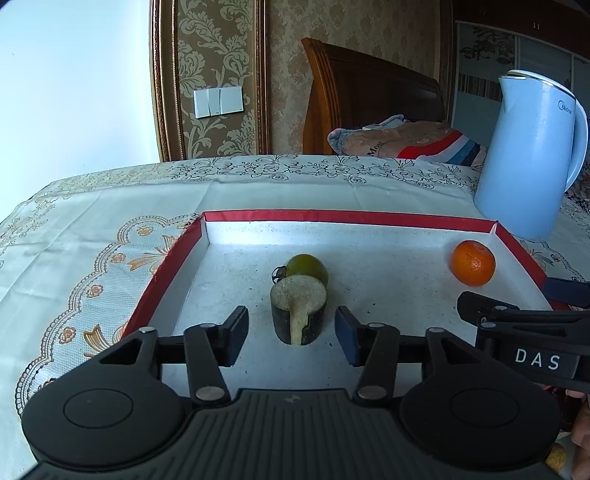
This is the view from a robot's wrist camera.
1. Locate the orange mandarin with one point.
(473,261)
2. Do you see a green fruit anywhere? (yes/no)
Yes.
3. Does the point at (469,179) lie farther from the camera than the point at (208,300)? (yes/no)
Yes.
